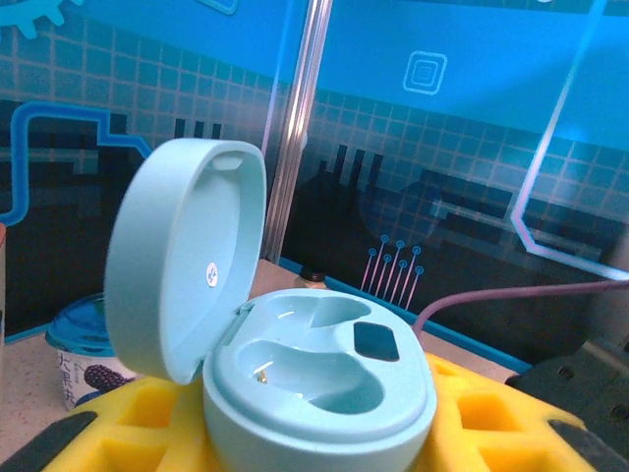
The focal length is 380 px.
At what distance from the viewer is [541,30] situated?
644 millimetres

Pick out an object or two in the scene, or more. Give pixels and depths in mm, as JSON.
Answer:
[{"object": "lid", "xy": [182, 256], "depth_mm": 66}, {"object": "pale teal charging case", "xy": [319, 388], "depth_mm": 65}]

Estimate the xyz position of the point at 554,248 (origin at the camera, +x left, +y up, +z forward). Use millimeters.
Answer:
(-434, -23, 684)

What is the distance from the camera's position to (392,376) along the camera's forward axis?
6.3 cm

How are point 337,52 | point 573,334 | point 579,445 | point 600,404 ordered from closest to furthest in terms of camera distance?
point 579,445, point 600,404, point 573,334, point 337,52

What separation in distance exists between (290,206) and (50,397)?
0.626 meters

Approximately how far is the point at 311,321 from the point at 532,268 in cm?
74.4

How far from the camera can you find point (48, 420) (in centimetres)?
38.7

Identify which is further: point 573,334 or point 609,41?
point 573,334

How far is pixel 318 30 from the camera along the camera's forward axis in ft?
2.676

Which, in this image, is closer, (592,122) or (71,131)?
(71,131)

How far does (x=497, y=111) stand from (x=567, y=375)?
61.7cm

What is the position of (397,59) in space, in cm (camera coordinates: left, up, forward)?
(-16.7, 35.4, 76.6)

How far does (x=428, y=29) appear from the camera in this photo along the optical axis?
2.393 ft

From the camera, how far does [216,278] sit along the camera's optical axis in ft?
0.285

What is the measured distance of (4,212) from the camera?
457 millimetres

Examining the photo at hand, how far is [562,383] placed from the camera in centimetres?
19.5

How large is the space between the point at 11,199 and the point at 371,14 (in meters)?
0.707
